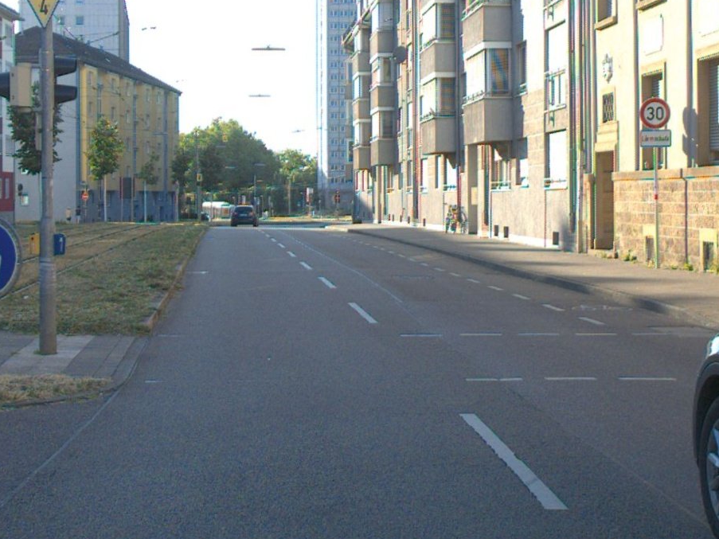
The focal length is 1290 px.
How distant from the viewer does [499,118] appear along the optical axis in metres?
39.6

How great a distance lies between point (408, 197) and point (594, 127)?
32.2m

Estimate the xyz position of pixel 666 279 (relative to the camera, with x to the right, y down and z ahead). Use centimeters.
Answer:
(527, 15, 2229)

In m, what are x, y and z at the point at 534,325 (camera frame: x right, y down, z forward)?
(2.22, 0.67, 16.48)

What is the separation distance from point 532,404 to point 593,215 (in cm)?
2189

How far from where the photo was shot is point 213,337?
14899mm

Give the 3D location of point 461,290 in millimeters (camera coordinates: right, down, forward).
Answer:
(1742, 328, 22133)

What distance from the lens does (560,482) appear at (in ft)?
23.8

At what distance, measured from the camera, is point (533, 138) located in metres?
36.9

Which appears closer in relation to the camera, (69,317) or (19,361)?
(19,361)

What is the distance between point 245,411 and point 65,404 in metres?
1.42

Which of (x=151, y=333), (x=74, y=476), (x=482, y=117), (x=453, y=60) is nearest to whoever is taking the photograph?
(x=74, y=476)

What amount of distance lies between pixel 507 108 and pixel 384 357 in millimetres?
27429

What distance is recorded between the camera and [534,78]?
36.7 meters

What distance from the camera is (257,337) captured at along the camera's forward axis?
14928 mm

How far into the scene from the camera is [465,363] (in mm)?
12607

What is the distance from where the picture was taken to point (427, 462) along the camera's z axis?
776 cm

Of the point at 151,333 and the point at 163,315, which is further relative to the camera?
the point at 163,315

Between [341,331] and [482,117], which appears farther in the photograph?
[482,117]

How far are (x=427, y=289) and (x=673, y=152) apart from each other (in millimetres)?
6588

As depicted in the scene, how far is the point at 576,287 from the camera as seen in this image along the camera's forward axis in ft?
75.8

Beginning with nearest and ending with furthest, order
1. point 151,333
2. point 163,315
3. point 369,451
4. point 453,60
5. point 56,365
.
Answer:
point 369,451, point 56,365, point 151,333, point 163,315, point 453,60

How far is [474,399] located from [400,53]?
53.7 metres
